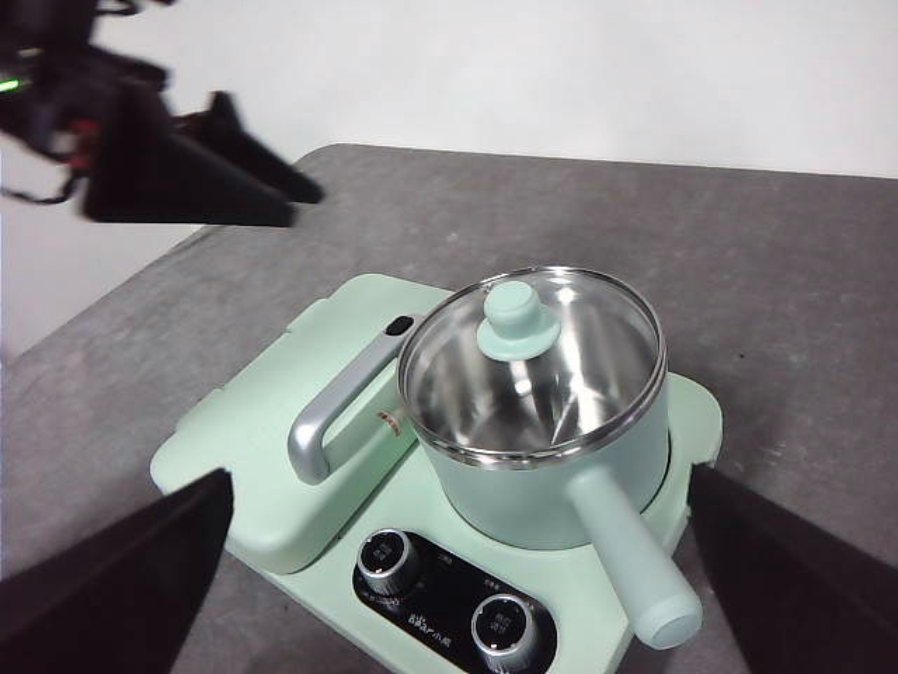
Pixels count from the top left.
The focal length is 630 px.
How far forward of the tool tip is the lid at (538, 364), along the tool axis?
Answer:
About 9.2 inches along the axis.
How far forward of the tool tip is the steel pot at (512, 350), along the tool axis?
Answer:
About 8.5 inches along the axis.
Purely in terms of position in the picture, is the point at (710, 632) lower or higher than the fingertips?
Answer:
In the picture, the point at (710, 632) appears lower than the fingertips.
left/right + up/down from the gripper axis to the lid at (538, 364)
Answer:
The sideways and vertical offset from the gripper's axis to the lid at (538, 364) is 1.8 inches to the right and 3.1 inches down.
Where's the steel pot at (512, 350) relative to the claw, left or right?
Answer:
Right, that's it.
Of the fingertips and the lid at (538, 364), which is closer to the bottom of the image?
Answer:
The fingertips are nearer the bottom of the image than the lid at (538, 364).
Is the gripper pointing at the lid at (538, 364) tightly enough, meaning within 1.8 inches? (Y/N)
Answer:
N
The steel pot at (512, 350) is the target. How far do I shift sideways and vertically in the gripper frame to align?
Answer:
It's 1.1 inches to the right and 2.4 inches down.
